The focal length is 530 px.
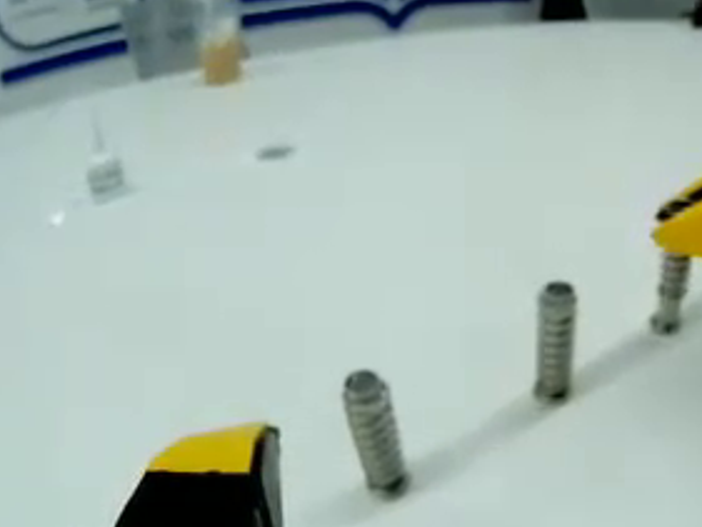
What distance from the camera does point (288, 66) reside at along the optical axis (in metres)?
0.90

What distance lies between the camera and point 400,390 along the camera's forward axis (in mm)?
237

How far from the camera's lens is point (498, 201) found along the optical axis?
14.87 inches

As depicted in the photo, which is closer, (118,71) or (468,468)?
(468,468)

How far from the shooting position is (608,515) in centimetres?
16.0

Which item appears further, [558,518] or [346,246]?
[346,246]

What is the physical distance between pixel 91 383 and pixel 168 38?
1484mm

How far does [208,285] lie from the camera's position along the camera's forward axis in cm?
32.9

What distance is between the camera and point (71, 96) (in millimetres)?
1930

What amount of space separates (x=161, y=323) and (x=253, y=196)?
16.7 centimetres

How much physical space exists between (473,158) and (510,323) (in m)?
0.23

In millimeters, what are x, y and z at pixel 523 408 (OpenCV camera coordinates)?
(70, 64, 214)

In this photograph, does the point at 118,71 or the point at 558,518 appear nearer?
the point at 558,518

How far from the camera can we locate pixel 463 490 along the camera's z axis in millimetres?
186

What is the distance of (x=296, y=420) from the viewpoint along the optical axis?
0.23 metres

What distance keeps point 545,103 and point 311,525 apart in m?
0.54

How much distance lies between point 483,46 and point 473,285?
0.79 meters

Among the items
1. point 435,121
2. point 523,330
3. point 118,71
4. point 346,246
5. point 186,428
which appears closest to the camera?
point 186,428

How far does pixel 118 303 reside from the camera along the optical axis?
0.32 meters

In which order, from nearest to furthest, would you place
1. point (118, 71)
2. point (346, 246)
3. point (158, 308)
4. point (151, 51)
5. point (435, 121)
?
point (158, 308) < point (346, 246) < point (435, 121) < point (151, 51) < point (118, 71)

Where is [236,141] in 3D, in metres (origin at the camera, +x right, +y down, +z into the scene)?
(-0.131, -0.128, 0.568)

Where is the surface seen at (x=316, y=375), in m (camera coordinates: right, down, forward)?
(-0.019, 0.054, 0.252)

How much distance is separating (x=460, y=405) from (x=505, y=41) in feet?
3.06
